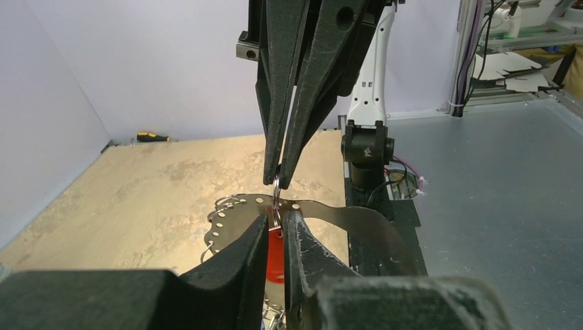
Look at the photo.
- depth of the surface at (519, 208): 0.506 m
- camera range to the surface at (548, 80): 0.829 m
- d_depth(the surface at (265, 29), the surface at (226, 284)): 0.100 m
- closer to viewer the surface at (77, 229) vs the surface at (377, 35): the surface at (377, 35)
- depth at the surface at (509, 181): 0.559 m
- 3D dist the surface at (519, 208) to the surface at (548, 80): 0.560 m
